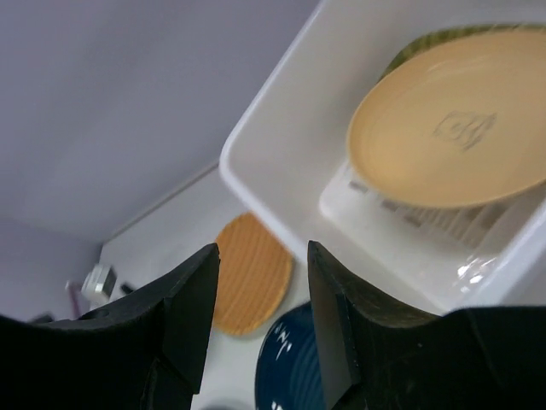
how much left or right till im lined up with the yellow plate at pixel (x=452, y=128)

Probably 16.5 centimetres to the right.

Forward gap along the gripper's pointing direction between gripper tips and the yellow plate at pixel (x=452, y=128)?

About 16.4 centimetres, forward only.

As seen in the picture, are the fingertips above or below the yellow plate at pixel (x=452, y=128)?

In the picture, the fingertips are below the yellow plate at pixel (x=452, y=128).

